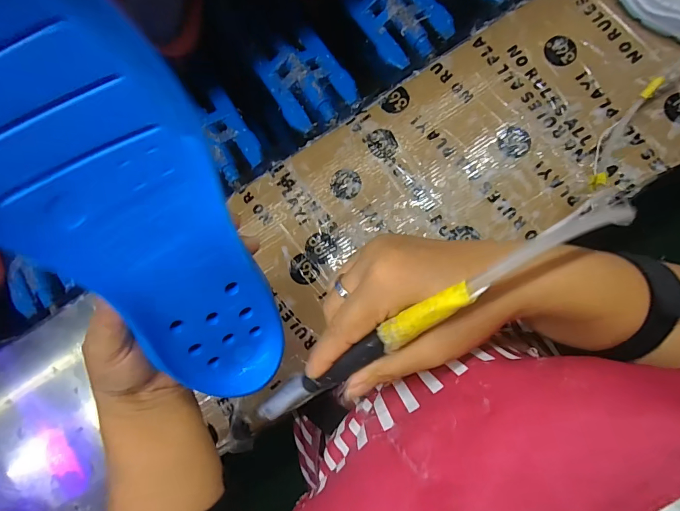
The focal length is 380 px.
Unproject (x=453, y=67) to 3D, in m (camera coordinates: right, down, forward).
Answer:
(0.124, -0.205, 0.412)

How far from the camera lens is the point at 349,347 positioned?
19.5cm

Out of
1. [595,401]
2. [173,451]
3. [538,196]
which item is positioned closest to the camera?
[595,401]

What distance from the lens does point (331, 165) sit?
41.4 cm

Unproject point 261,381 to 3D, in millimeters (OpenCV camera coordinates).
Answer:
(-56, 90, 269)

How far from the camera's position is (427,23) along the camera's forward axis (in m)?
0.468

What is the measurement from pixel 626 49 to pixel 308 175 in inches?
14.18

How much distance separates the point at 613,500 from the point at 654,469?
18 millimetres

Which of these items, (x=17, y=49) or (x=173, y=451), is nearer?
(x=17, y=49)

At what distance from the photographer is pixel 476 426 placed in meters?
0.170

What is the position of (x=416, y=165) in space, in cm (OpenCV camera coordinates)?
(8.3, -9.7, 40.6)

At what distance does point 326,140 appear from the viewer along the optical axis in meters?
0.420

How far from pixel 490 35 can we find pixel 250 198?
318 millimetres

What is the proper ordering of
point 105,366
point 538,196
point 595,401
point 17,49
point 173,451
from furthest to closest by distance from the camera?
point 538,196 > point 173,451 > point 105,366 > point 595,401 > point 17,49

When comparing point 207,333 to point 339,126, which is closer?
point 207,333

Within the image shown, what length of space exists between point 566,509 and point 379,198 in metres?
0.316

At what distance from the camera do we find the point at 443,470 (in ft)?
0.530

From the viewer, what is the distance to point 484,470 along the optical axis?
15.4cm

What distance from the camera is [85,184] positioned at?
172 millimetres

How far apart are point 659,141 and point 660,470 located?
0.382 metres

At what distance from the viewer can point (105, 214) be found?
0.593ft

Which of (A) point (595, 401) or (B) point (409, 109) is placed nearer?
(A) point (595, 401)

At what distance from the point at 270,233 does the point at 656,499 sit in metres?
0.358
